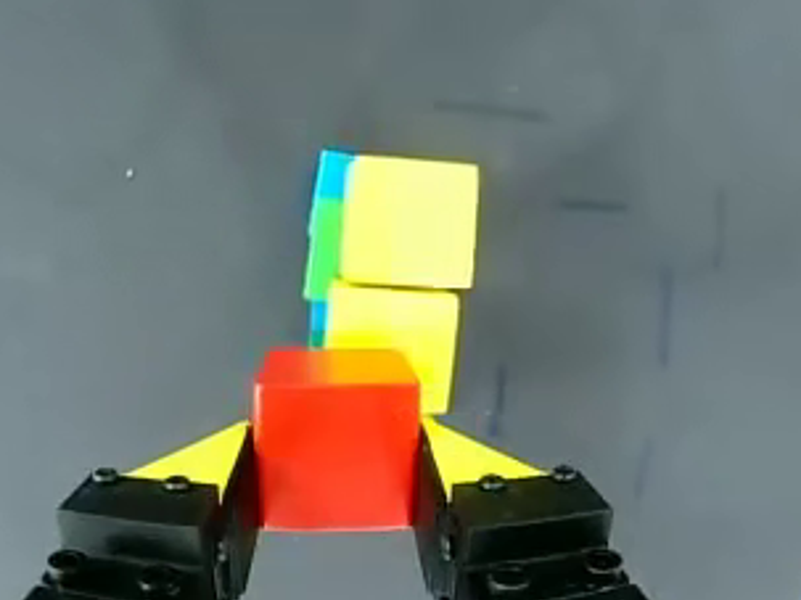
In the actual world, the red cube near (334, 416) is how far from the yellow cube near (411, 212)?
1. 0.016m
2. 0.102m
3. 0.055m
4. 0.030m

3.

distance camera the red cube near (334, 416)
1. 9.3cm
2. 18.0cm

1.

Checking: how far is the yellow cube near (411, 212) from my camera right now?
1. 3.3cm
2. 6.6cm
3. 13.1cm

3.

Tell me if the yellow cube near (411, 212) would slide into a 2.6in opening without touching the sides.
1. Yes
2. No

1.

